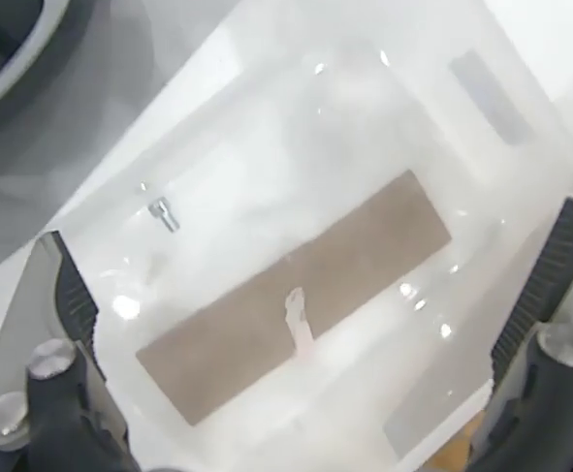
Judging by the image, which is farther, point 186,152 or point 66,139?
point 66,139

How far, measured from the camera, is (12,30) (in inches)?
24.44

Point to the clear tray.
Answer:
(397, 2)

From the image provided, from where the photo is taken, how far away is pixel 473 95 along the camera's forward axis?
26.0cm

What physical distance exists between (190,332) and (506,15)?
300mm

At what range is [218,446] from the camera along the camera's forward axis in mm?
321

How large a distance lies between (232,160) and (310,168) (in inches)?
1.99

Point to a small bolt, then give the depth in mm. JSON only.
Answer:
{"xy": [166, 213], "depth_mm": 286}

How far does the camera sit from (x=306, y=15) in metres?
0.279

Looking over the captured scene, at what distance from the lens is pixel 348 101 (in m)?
0.294

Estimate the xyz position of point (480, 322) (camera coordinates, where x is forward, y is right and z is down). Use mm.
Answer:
(327, 140, 60)

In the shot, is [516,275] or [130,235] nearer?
[130,235]

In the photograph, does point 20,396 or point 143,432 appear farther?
point 143,432

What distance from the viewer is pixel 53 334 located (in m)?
0.091

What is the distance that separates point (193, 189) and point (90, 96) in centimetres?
74.9

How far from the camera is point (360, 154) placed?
30.2 cm

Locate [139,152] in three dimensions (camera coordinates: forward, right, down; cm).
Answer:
(27.7, -8.5, -5.1)

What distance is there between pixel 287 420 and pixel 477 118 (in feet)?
0.766

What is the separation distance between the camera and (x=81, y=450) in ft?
0.242
